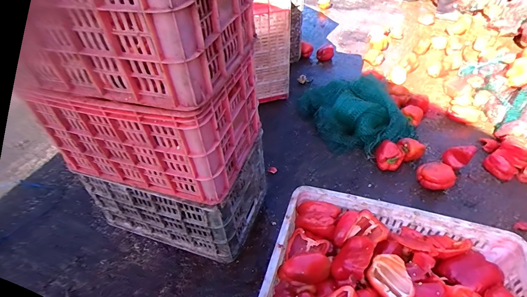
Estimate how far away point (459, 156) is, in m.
1.083
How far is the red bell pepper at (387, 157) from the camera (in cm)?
115.3
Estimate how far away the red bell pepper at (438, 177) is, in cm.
107.1
